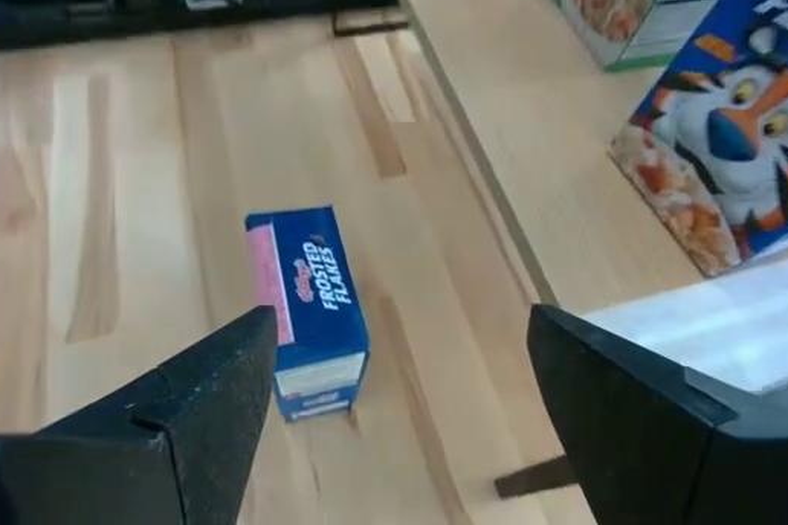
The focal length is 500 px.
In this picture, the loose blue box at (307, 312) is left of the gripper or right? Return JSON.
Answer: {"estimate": "left"}
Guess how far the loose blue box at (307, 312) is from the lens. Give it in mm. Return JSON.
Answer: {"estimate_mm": 200}
